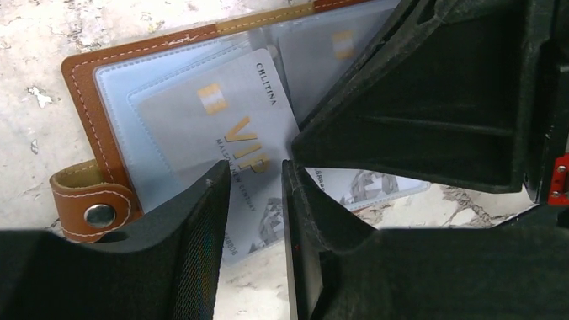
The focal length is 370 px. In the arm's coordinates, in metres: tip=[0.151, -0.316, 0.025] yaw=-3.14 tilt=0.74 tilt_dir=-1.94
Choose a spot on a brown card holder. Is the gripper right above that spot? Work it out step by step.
Brown card holder: at (86, 106)
Spot straight below the gripper: (252, 164)
Error right in the image ≈ -0.063 m
Error up in the image ≈ 0.026 m
Image right, in the arm's axes = (cos(yaw), sin(yaw)) = (cos(-3.14), sin(-3.14)) = (-1.000, -0.002)
Image up, in the arm's axes = (-sin(yaw), cos(yaw)) = (0.002, -1.000)
Move = error right × image right + error up × image up = -0.063 × (-1.000, -0.002) + 0.026 × (0.002, -1.000) = (0.063, -0.026) m
Goal = tip + move = (0.151, -0.316) + (0.063, -0.026) = (0.214, -0.342) m
Distance to move = √(0.063² + (-0.026)²) = 0.068 m
Lined up (within 0.02 m)? 0.068 ≥ 0.02, so no
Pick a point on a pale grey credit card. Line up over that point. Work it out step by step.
Pale grey credit card: at (225, 126)
Spot straight below the gripper: (252, 164)
Error right in the image ≈ -0.011 m
Error up in the image ≈ 0.017 m
Image right, in the arm's axes = (cos(yaw), sin(yaw)) = (cos(-3.14), sin(-3.14)) = (-1.000, -0.002)
Image up, in the arm's axes = (-sin(yaw), cos(yaw)) = (0.002, -1.000)
Move = error right × image right + error up × image up = -0.011 × (-1.000, -0.002) + 0.017 × (0.002, -1.000) = (0.011, -0.017) m
Goal = tip + move = (0.151, -0.316) + (0.011, -0.017) = (0.162, -0.333) m
Distance to move = √(0.011² + (-0.017)²) = 0.02025 m
Lined up before moving (within 0.02 m)? 0.02025 ≥ 0.02, so no
